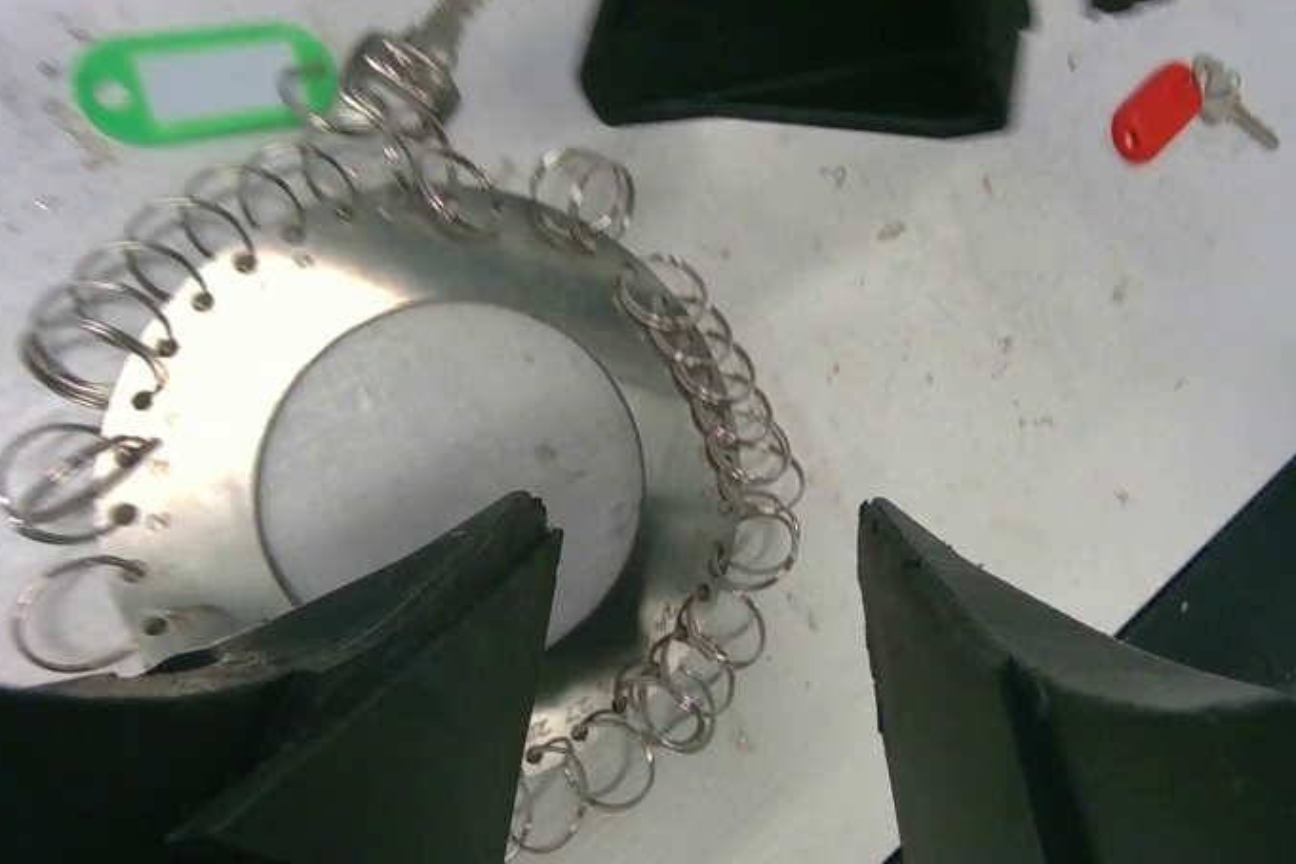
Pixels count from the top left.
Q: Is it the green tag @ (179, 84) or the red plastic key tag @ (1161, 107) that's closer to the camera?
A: The green tag
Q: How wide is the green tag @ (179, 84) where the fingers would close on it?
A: 2.3cm
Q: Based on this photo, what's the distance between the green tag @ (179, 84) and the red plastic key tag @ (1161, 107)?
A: 30.1cm
